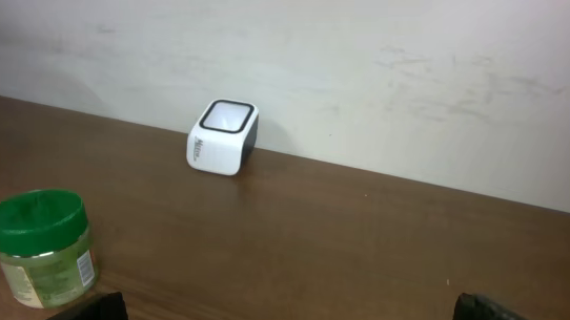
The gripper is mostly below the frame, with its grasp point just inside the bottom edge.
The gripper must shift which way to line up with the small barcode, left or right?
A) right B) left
B)
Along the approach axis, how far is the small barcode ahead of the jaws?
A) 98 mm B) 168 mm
B)
